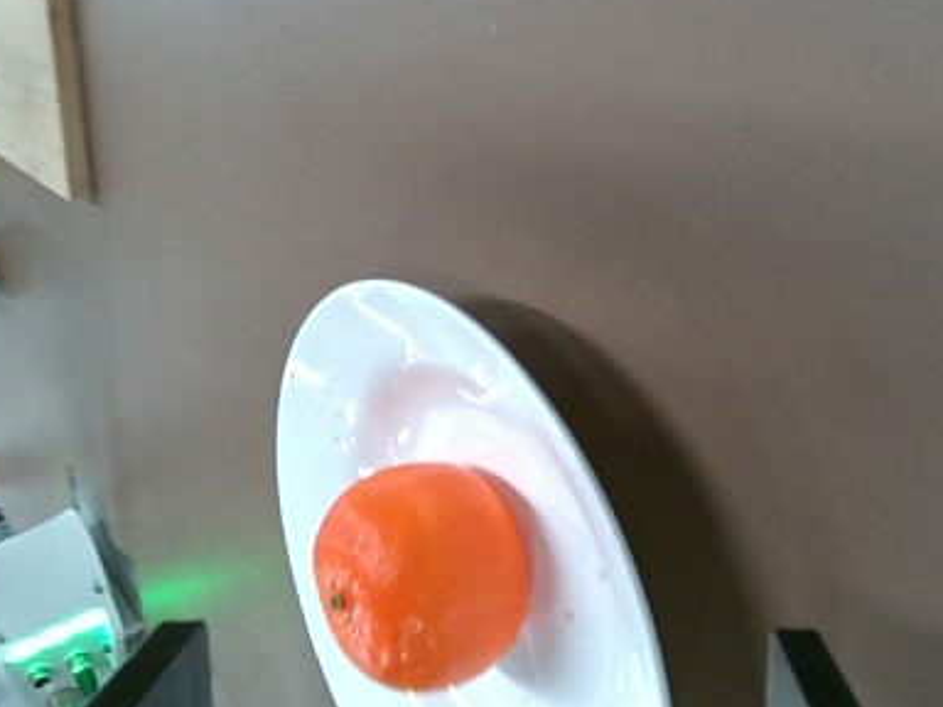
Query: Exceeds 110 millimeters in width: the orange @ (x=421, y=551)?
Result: no
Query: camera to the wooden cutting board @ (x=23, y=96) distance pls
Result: 70.6 centimeters
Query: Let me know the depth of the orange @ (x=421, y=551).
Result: 29.0 centimeters
